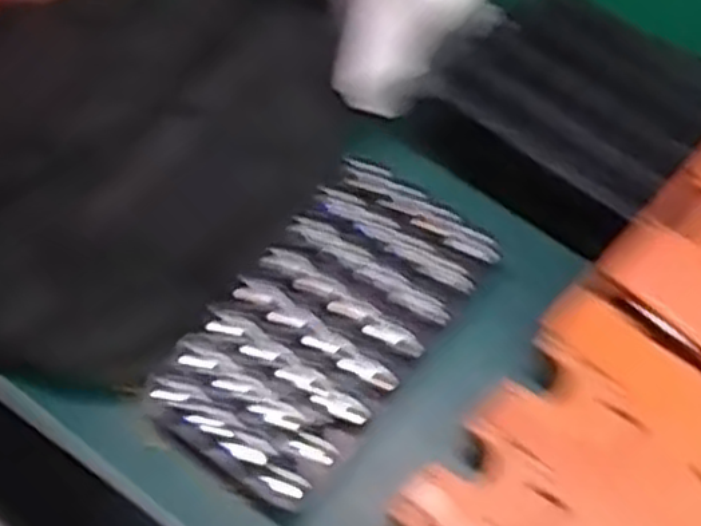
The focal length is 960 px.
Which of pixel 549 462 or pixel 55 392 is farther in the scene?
pixel 55 392

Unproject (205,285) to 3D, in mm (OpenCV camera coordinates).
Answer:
(-82, 13, 539)

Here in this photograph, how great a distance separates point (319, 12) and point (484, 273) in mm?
204

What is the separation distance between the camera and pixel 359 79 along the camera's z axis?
56.1 cm

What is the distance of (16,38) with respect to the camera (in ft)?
1.887

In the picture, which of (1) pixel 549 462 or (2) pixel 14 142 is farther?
(2) pixel 14 142

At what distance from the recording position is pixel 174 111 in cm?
56.8

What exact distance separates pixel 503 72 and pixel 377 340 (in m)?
0.171

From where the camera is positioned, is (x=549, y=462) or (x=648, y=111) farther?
(x=648, y=111)

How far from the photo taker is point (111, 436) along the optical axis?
0.522m

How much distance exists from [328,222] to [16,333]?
189 mm

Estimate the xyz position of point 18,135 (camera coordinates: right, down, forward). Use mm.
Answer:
(-195, -74, 566)

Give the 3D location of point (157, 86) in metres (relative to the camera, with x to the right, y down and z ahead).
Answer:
(-0.114, -0.103, 0.574)

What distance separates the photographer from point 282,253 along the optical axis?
21.04 inches

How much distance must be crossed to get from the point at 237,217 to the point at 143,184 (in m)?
0.057

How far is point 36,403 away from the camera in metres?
0.533

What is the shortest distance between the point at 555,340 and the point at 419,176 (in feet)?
0.416

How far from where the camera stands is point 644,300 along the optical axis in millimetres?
508

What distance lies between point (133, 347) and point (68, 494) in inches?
10.07

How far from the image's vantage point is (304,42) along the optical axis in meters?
0.607

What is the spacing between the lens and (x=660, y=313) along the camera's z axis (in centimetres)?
50.7
